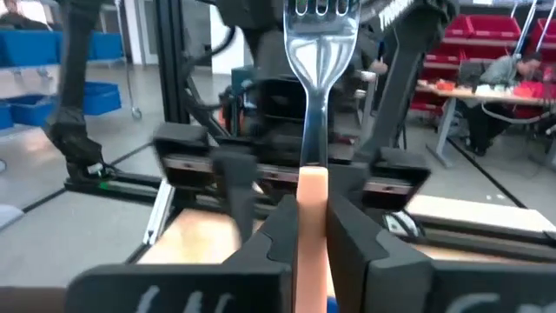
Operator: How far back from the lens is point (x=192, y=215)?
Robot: 546 mm.
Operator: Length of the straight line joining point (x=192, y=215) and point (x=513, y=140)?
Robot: 4573 mm.
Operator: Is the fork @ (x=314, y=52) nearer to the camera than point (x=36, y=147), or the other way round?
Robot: The fork @ (x=314, y=52).
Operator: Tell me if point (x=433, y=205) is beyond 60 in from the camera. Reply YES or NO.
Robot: NO.
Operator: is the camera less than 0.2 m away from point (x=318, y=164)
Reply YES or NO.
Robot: YES.
